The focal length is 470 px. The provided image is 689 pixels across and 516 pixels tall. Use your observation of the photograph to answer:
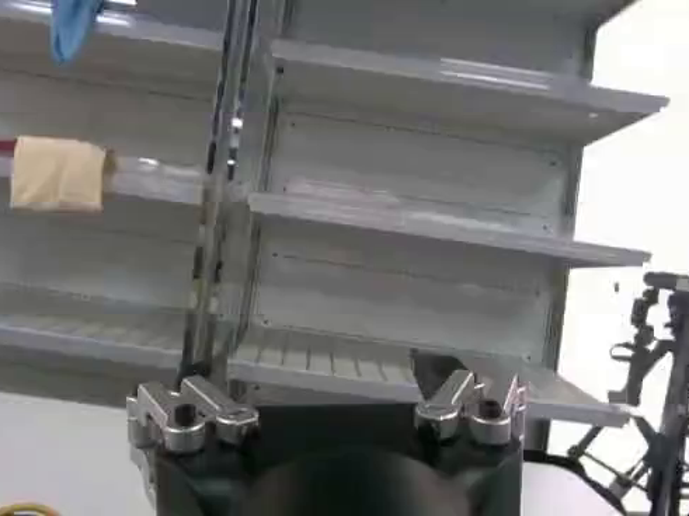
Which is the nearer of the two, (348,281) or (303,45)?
(303,45)

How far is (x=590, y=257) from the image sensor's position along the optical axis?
1.08 m

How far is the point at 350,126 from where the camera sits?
4.589ft

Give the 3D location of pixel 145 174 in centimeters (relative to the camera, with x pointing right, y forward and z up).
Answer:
(-45.8, 103.8, 19.1)

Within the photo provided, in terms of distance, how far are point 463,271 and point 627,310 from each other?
0.51 meters

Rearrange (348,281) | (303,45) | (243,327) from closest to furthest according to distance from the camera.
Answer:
1. (303,45)
2. (243,327)
3. (348,281)

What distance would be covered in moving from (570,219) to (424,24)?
0.73 metres

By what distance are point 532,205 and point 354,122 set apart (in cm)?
59.4

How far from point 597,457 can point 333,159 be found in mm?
1214

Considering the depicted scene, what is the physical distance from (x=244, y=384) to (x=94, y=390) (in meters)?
0.44

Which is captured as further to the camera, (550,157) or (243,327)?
(550,157)

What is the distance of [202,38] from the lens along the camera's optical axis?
1.00 metres

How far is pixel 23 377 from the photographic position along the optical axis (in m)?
1.29

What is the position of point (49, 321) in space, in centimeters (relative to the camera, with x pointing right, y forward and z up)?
(-70.7, 105.8, -15.3)

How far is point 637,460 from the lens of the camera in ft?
4.76

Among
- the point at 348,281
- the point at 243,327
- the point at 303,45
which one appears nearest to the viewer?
the point at 303,45

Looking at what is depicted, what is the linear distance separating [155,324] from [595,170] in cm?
134.8

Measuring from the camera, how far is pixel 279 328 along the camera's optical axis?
4.520ft

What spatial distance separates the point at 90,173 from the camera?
3.148 feet

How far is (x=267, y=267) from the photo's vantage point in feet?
4.50

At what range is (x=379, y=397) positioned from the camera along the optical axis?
1026 millimetres

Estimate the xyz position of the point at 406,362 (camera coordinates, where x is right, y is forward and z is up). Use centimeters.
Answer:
(15.8, 122.1, -27.2)
